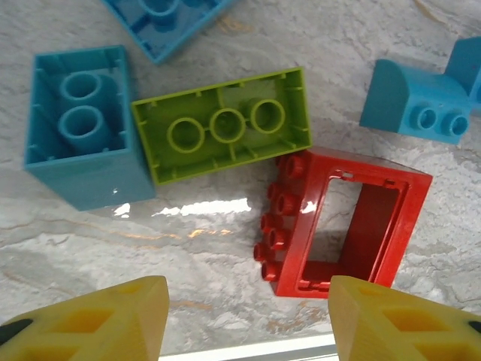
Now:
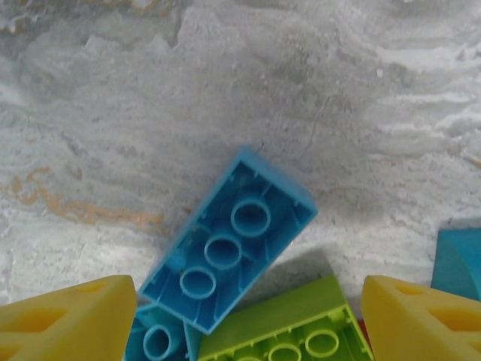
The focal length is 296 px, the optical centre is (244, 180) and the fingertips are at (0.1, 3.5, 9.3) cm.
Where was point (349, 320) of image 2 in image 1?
[300, 88]
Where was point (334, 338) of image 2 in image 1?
[281, 111]
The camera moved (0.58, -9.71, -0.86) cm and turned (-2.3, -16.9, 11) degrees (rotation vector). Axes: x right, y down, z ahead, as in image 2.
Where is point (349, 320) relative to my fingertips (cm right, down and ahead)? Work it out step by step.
In image 1: (300, 88)
Lens distortion: small
Without the rotation = (300, 88) rotated by (2.3, 16.9, -11) degrees = (377, 46)
Shift in y = 46 - 320 = -274 px
Pixels from centre = 46 - 180 = -134 px
Depth = (focal length * move down - pixels from centre * move ahead) / shift = (296 * (-9.71) - (-134) * (-0.86)) / (-274) = (-2874.16 - 115.24) / (-274) = -2989.4 / (-274) = 10.9 cm
Right of the camera = (x - centre x) * depth / focal length = (349 - 244) * 10.9 / 296 = 3.9 cm
Down from the camera = (y - centre y) * depth / focal length = (320 - 180) * 10.9 / 296 = 5.2 cm
Offset = (right, down, depth) - fingertips = (3.9, 5.2, 10.9) - (0.1, 3.5, 9.3) = (3.8, 1.7, 1.6) cm
Between the fingers? no
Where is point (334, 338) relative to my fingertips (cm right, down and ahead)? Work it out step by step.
In image 1: (281, 111)
Lens distortion: small
Without the rotation = (281, 111) rotated by (2.3, 16.9, -11) degrees = (359, 77)
Shift in y = 77 - 338 = -261 px
Pixels from centre = 77 - 180 = -103 px
Depth = (focal length * move down - pixels from centre * move ahead) / shift = (296 * (-9.71) - (-103) * (-0.86)) / (-261) = (-2874.16 - 88.58) / (-261) = -2962.74 / (-261) = 11.4 cm
Right of the camera = (x - centre x) * depth / focal length = (334 - 244) * 11.4 / 296 = 3.5 cm
Down from the camera = (y - centre y) * depth / focal length = (338 - 180) * 11.4 / 296 = 6.1 cm
Offset = (right, down, depth) - fingertips = (3.5, 6.1, 11.4) - (0.1, 3.5, 9.3) = (3.4, 2.6, 2.1) cm
Between the fingers? no
